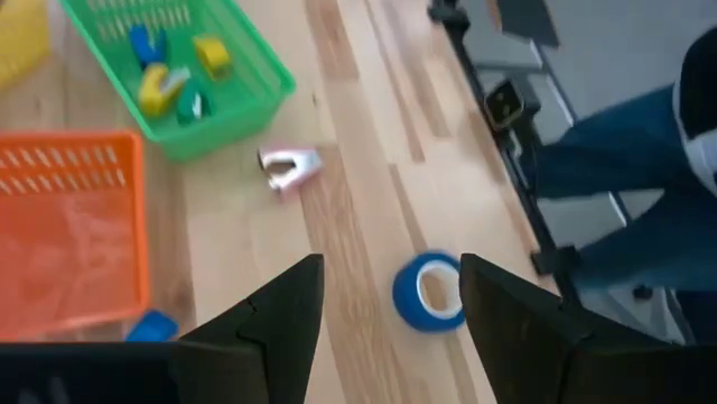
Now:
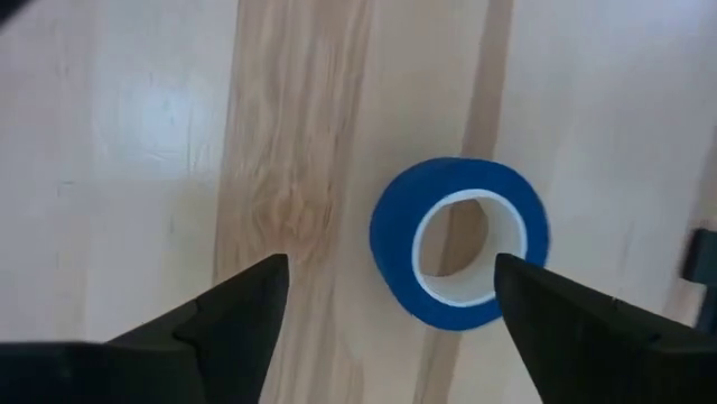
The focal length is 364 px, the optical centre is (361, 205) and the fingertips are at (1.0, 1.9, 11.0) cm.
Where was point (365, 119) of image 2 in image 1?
[372, 258]
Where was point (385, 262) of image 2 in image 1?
[408, 312]
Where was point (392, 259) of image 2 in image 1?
[412, 306]
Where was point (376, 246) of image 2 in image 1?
[400, 307]
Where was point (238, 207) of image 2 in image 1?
[334, 314]
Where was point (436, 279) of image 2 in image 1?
[434, 311]
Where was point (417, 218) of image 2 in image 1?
[414, 281]
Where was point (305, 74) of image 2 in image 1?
[341, 249]
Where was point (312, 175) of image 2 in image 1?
[360, 289]
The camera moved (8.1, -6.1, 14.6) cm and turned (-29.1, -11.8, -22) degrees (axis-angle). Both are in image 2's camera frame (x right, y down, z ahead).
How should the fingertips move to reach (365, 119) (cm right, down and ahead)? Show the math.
Same point in image 1: (372, 258)
Lens distortion: small
Corrected for the turn = (372, 258) rotated by (29.1, 11.8, 22) degrees = (466, 86)
Parallax in x = 466 − 365 = 101 px
Pixels from centre = 466 − 361 = 105 px
Depth = (focal length × move right − pixels from centre × move ahead) / parallax = (364 × 8.1 − 105 × 14.6) / 101 = (2948.4 − 1533) / 101 = 1415.4 / 101 = 14.0 cm
Right of the camera = (x − centre x) × depth / focal length = (365 − 361) × 14.0 / 364 = 0.2 cm
Down from the camera = (y − centre y) × depth / focal length = (119 − 205) × 14.0 / 364 = -3.3 cm
From the fingertips = (right, down, depth) − fingertips = (0.2, -3.3, 14.0) − (1.0, 1.9, 11.0) = (-0.8, -5.2, 3.0) cm
Between the fingers? no
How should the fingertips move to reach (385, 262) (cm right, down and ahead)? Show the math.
Same point in image 1: (408, 312)
Lens distortion: small
Corrected for the turn = (408, 312) rotated by (29.1, 11.8, 22) degrees = (476, 152)
Parallax in y = 152 − 262 = -110 px
Pixels from centre = 152 − 205 = -53 px
Depth = (focal length × move down − pixels from centre × move ahead) / parallax = (364 × (-6.1) − (-53) × 14.6) / (-110) = (-2220.4 − (-773.8)) / (-110) = -1446.6 / (-110) = 13.2 cm
Right of the camera = (x − centre x) × depth / focal length = (385 − 361) × 13.2 / 364 = 0.9 cm
Down from the camera = (y − centre y) × depth / focal length = (262 − 205) × 13.2 / 364 = 2.1 cm
From the fingertips = (right, down, depth) − fingertips = (0.9, 2.1, 13.2) − (1.0, 1.9, 11.0) = (-0.1, 0.2, 2.2) cm
Between the fingers? no
